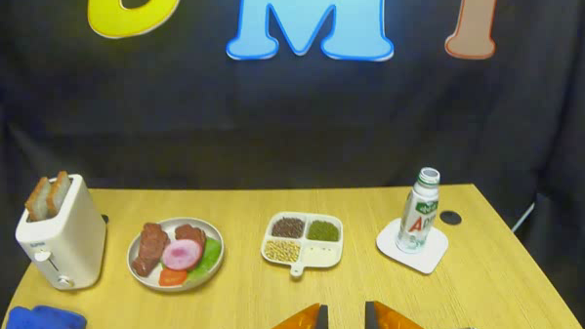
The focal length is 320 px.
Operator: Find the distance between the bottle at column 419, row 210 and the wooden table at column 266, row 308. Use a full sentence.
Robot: The distance from the bottle at column 419, row 210 to the wooden table at column 266, row 308 is 330 mm.
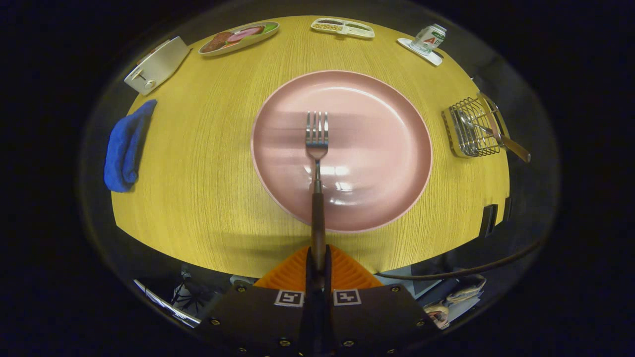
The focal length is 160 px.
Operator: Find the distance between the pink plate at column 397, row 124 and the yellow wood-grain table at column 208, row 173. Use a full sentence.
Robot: The distance from the pink plate at column 397, row 124 to the yellow wood-grain table at column 208, row 173 is 249 mm.
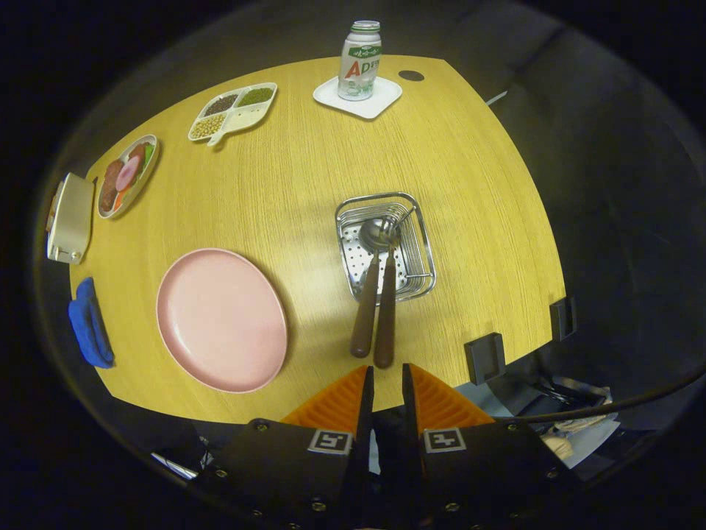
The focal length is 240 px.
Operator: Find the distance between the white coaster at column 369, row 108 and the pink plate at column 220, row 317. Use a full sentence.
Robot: The distance from the white coaster at column 369, row 108 to the pink plate at column 220, row 317 is 432 mm.
